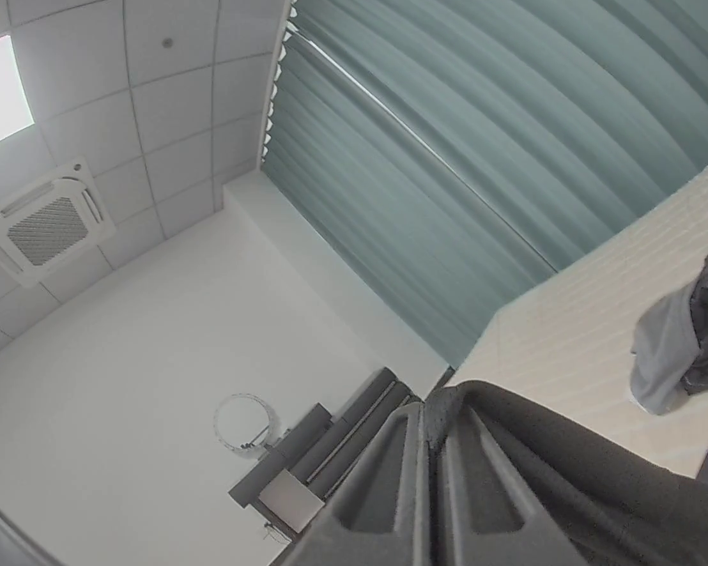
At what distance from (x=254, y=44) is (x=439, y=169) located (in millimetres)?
1683

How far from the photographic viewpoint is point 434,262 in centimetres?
242.7

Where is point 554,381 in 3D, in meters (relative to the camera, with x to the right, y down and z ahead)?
(0.537, 0.291, 0.797)

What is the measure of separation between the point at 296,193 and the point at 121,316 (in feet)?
6.747

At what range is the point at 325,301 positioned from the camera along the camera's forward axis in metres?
3.111

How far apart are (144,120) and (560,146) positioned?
2612 mm

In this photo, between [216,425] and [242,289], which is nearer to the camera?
[216,425]

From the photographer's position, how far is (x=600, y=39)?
0.889 m

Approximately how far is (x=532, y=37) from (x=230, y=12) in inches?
73.46

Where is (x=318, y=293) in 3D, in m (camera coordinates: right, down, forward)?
(-0.330, 0.101, 3.120)

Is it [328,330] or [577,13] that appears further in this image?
[328,330]

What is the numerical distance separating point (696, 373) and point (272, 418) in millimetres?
3010

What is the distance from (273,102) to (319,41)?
891 mm

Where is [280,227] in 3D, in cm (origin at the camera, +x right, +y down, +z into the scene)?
(-73.2, -53.0, 326.9)

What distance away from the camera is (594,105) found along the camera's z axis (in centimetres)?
107.6

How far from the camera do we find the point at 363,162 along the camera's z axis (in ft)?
7.672

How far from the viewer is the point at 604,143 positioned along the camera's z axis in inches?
44.81

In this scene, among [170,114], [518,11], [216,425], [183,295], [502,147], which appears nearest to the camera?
[518,11]

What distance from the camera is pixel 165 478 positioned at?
99.00 inches

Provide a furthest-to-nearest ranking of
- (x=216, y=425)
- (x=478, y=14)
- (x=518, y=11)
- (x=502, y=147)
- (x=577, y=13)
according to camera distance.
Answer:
1. (x=216, y=425)
2. (x=502, y=147)
3. (x=478, y=14)
4. (x=518, y=11)
5. (x=577, y=13)

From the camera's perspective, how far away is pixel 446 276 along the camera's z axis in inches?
95.73

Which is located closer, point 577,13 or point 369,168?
point 577,13

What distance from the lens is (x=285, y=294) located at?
3.317 metres
